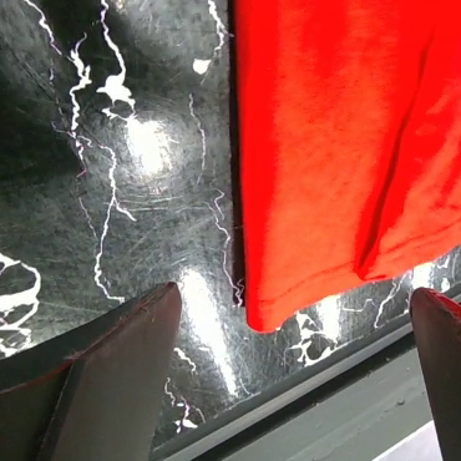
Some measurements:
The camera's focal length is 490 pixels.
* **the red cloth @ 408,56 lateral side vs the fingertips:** Right
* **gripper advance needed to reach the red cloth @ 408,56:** 115mm
